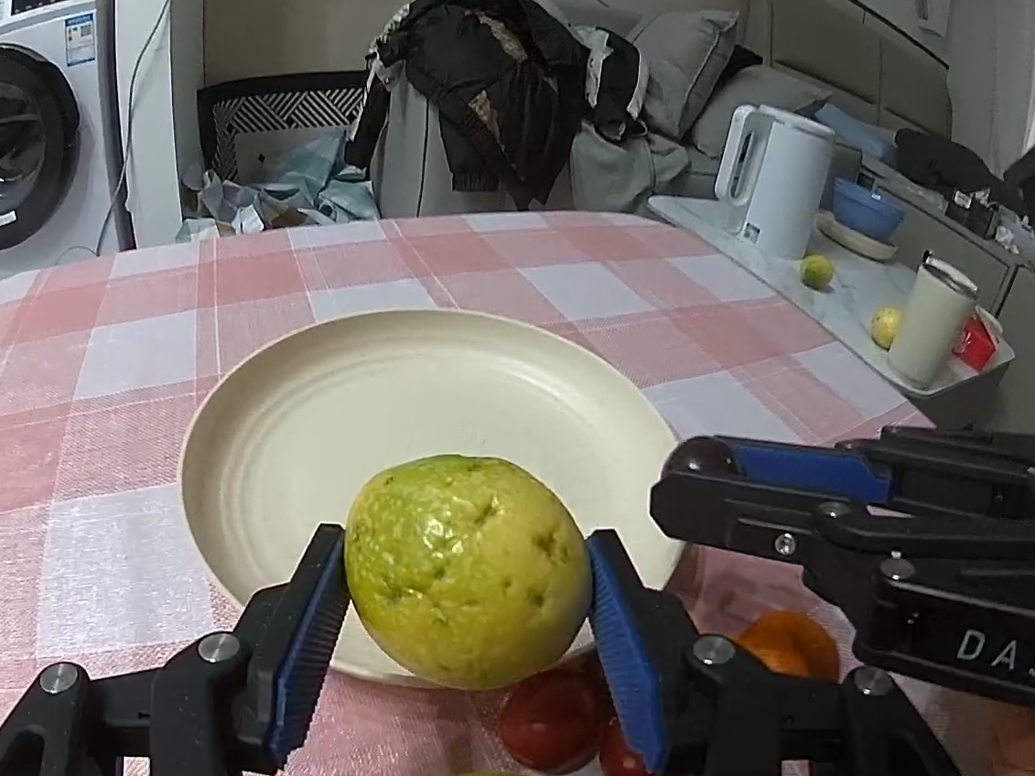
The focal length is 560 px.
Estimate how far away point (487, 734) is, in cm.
14.9
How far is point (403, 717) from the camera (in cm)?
15.0
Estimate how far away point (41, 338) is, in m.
0.285
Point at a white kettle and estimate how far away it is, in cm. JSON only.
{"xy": [779, 156], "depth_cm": 69.7}
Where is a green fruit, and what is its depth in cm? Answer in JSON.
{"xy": [468, 577], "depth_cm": 9.1}
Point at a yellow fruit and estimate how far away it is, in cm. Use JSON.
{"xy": [885, 321], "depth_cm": 55.4}
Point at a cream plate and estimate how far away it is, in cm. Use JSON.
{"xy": [341, 400], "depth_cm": 25.6}
